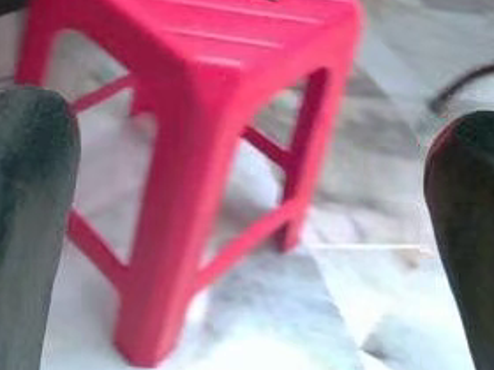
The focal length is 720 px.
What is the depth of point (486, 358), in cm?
8.7
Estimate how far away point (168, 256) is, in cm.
76.5
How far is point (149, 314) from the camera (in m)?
0.827
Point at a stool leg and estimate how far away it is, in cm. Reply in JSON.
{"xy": [191, 157], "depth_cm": 68.0}
